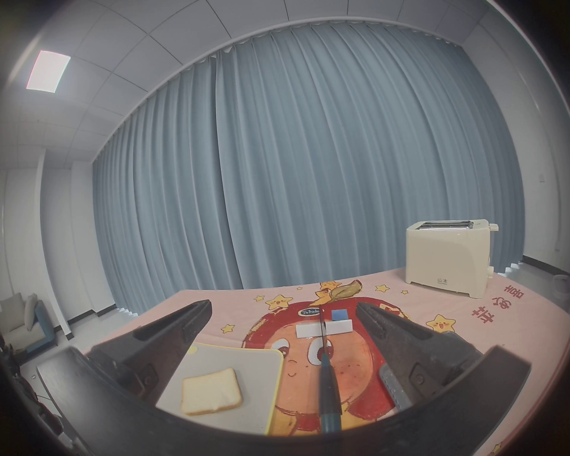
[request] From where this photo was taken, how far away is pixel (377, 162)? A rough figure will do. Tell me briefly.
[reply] 86 cm from the camera.
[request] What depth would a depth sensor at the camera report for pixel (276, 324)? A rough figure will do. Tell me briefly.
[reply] 34 cm from the camera.
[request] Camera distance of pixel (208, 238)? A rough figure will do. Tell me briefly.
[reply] Depth: 112 cm.
